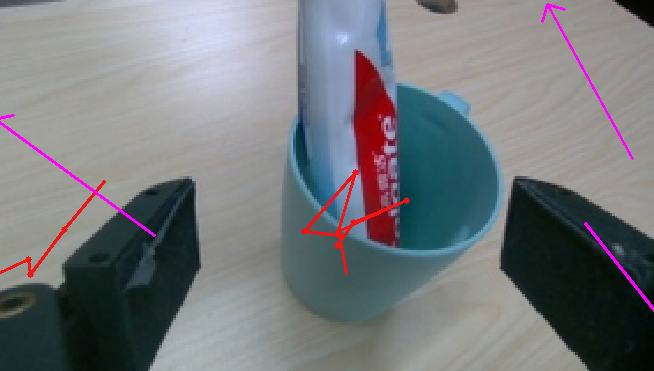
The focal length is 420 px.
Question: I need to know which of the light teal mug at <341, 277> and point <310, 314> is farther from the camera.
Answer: Point <310, 314>

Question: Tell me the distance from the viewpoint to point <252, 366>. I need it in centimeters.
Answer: 20.5 centimeters

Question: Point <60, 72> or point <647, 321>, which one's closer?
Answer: Point <647, 321>

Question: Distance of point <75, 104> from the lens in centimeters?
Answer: 27.2 centimeters

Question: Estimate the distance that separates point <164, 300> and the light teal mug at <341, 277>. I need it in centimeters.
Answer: 10.3 centimeters

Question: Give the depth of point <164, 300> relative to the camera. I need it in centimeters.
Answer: 7.8 centimeters

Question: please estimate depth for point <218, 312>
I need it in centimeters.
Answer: 21.6 centimeters

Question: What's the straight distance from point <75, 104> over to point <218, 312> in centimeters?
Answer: 17.4 centimeters

